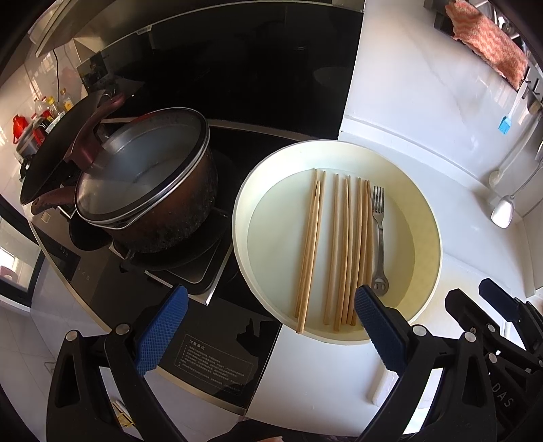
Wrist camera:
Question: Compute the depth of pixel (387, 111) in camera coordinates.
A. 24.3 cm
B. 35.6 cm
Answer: B. 35.6 cm

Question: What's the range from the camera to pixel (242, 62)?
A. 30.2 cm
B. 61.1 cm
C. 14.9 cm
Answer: A. 30.2 cm

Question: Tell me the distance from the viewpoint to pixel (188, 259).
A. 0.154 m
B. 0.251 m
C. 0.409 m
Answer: B. 0.251 m

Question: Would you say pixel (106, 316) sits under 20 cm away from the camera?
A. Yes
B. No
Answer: B. No

